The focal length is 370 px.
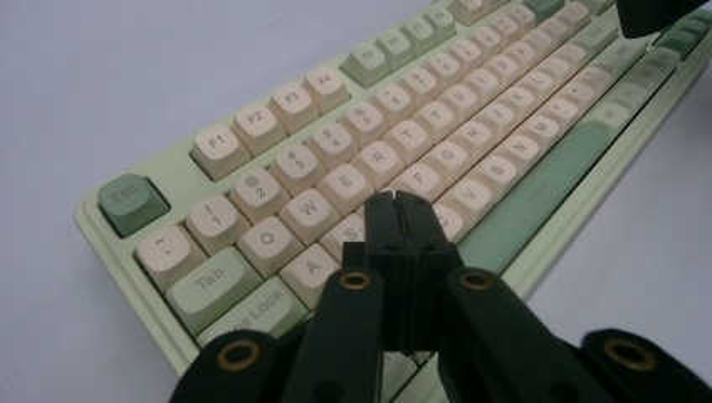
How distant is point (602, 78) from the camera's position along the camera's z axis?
0.632ft

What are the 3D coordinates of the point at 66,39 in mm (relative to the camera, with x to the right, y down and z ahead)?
(-194, -109, 241)

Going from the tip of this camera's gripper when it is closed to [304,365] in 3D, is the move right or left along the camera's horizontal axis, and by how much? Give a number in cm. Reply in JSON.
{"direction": "left", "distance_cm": 1.7}

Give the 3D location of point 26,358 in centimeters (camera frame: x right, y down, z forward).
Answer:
(-12.2, 5.8, 13.4)

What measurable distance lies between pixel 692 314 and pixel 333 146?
0.548 feet

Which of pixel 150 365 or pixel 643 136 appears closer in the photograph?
pixel 150 365

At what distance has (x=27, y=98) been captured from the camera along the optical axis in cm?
20.9

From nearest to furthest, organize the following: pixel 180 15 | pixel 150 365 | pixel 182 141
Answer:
pixel 150 365 → pixel 182 141 → pixel 180 15

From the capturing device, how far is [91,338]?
0.139 metres

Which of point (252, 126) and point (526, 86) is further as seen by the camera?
point (526, 86)

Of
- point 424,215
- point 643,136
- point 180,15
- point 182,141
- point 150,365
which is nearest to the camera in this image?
point 424,215

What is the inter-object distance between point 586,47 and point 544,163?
3.91 inches

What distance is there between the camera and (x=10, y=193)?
0.173 metres

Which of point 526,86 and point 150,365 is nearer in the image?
point 150,365

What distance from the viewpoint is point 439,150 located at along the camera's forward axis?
0.520 ft

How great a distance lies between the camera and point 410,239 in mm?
79

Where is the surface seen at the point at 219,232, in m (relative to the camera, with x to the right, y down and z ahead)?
(-0.048, 0.011, 0.128)

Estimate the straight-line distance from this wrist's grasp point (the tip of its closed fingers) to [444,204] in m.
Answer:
0.041

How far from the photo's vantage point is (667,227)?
0.176m

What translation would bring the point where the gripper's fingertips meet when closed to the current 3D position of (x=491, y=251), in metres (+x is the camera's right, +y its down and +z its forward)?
(0.041, 0.011, 0.022)

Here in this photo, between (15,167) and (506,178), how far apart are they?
0.236 metres

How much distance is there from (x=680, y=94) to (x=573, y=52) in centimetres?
6.4

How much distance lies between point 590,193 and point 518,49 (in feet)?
0.304

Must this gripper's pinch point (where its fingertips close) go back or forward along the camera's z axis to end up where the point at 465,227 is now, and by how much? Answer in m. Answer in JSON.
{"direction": "forward", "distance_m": 0.027}

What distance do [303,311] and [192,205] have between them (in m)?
0.061

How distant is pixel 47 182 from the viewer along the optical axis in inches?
7.00

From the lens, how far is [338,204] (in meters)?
0.143
